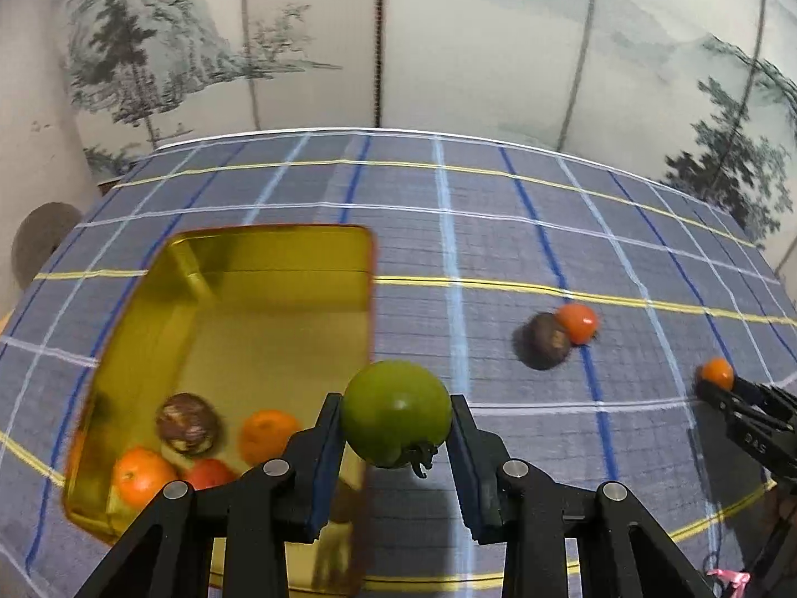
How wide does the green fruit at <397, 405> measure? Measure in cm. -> 3.4 cm
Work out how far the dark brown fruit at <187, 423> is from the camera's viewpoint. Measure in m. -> 0.167 m
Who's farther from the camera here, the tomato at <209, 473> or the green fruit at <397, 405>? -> the tomato
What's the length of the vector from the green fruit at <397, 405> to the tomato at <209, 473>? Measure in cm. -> 12.5 cm
